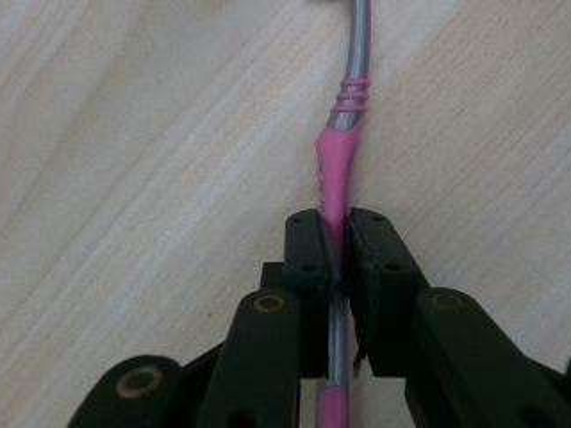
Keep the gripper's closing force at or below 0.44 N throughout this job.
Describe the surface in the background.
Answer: It is a pale surface with a light wood grain running diagonally.
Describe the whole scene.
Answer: A black two-fingered gripper is closed around a slim pink and grey handle that looks like part of a toothbrush. The handle runs from the top of the view to the bottom, above a pale wood-grain surface.
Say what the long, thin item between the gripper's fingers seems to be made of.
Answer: Plastic, with rubbery grip parts
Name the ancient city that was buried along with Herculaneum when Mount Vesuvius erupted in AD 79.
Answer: The city was Pompeii.
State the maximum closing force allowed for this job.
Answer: 0.44 N
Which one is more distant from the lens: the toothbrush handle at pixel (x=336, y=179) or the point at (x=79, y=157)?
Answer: The point at (x=79, y=157) is farther.
